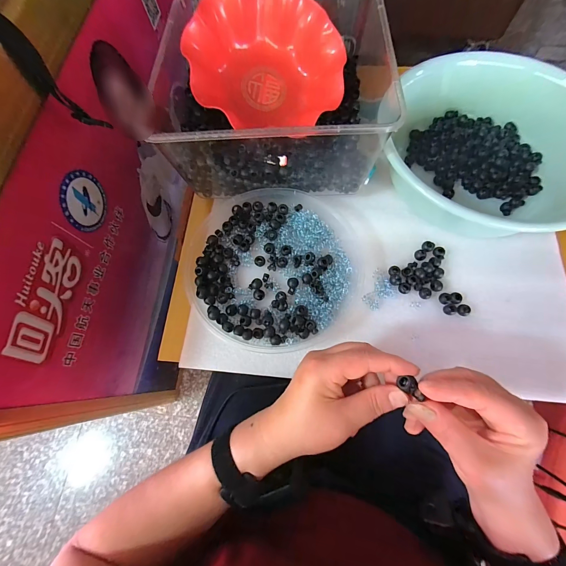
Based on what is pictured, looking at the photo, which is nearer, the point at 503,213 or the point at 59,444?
the point at 503,213

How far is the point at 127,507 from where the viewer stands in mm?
264

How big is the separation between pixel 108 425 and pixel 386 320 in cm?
88.0

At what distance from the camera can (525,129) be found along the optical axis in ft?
1.462

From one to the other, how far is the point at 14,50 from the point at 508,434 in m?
0.586

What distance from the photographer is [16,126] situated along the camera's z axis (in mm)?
315

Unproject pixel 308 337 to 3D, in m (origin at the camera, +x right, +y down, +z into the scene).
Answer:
(0.032, 0.070, 0.363)

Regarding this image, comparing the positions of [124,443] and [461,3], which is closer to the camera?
[124,443]

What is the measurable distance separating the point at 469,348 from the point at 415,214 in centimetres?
20.3

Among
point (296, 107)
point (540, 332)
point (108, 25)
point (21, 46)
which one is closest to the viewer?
point (21, 46)

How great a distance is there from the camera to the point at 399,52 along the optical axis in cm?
134.1

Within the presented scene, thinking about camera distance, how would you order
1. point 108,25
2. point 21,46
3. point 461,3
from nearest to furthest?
1. point 21,46
2. point 108,25
3. point 461,3

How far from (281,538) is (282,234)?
0.344m

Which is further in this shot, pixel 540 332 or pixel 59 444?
pixel 59 444

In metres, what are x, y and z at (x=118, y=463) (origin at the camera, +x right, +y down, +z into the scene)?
(-0.470, 0.515, 0.804)

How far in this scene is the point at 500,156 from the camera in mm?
437

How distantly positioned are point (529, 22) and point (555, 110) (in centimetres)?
185.7

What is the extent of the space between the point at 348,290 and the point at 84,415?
0.510 m

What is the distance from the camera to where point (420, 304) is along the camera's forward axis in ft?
1.250

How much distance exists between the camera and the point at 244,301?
0.387m

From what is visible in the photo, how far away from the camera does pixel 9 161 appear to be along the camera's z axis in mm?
312

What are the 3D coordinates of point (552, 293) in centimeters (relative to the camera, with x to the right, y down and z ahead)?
(36.0, 1.4, 37.7)

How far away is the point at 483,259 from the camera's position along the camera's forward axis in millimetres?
399
